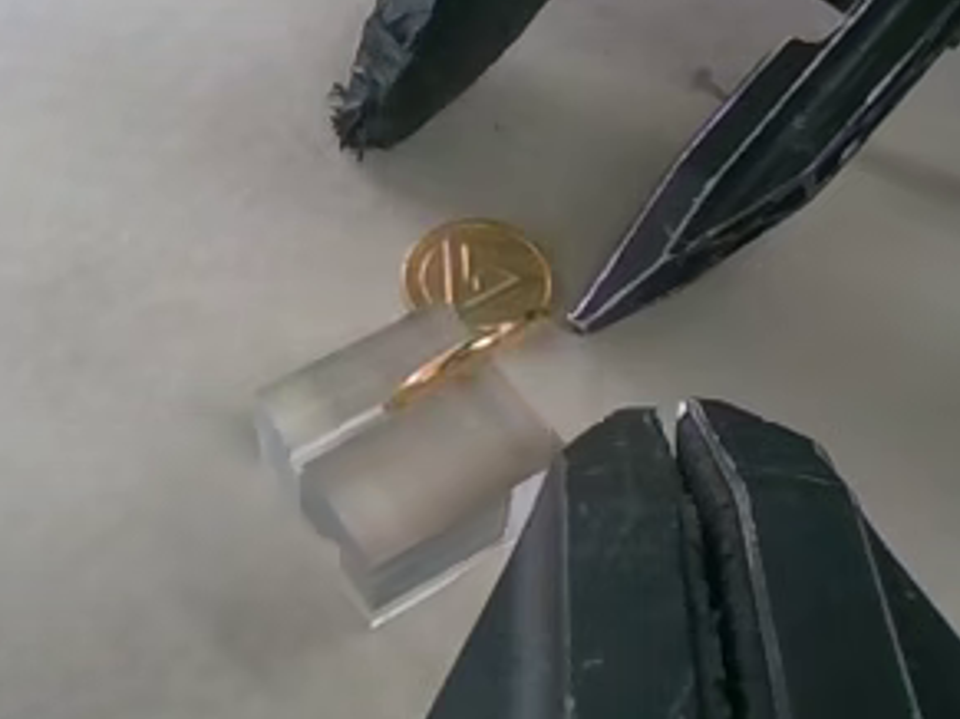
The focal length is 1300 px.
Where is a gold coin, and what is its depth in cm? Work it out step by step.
Position in the image: (473, 268)
Endpoints: (404, 273), (552, 273)
Apparent size = 552 - 404 = 148 px
True size ~ 2.2 cm
Depth = focal length * true size / apparent size = 1300 * 2.2 / 148 = 19.3 cm
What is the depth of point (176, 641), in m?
0.159
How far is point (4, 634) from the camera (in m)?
0.157
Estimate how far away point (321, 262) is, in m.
0.194
